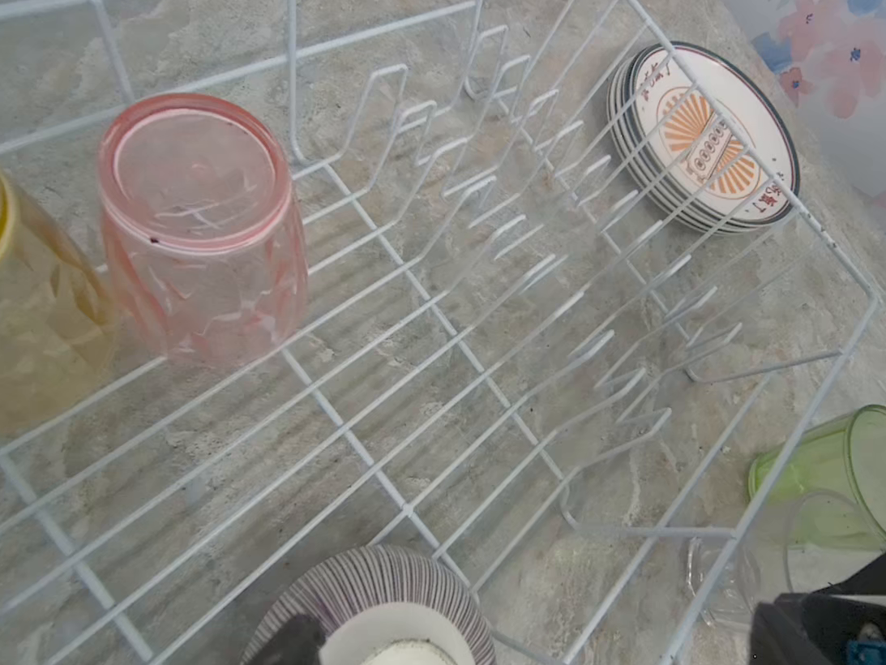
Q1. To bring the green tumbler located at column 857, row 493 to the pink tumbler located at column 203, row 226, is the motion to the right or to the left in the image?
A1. Left.

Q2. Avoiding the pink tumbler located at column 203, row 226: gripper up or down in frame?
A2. Down.

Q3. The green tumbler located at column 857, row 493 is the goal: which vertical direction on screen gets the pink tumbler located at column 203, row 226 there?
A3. Down.

